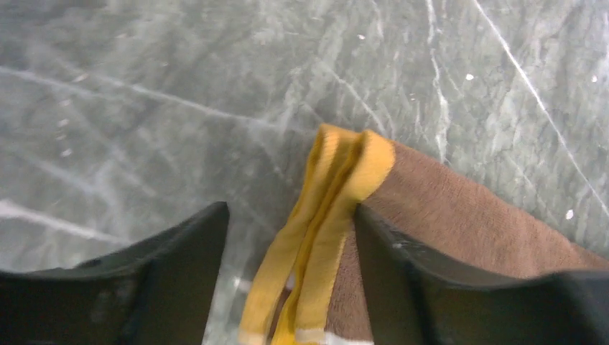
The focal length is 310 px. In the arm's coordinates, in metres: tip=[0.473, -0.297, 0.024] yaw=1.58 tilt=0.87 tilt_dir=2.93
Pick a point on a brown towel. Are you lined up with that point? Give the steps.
Brown towel: pixel (440, 208)
Where the gripper would land, going straight down: (289, 209)
Error right in the picture ≈ 0.087 m
Error up in the picture ≈ -0.002 m
Picture right, in the arm's axes = (cos(yaw), sin(yaw)) = (cos(1.58), sin(1.58)) = (-0.009, 1.000)
Picture up, in the arm's axes = (-sin(yaw), cos(yaw)) = (-1.000, -0.009)
Move = error right · picture right + error up · picture up = 0.087 · (-0.009, 1.000) + (-0.002) · (-1.000, -0.009) = (0.001, 0.087) m
Target = tip + move = (0.473, -0.297) + (0.001, 0.087) = (0.474, -0.210) m
Distance to move = √(0.001² + 0.087²) = 0.087 m
Lined up (within 0.02 m)? 0.087 ≥ 0.02, so no
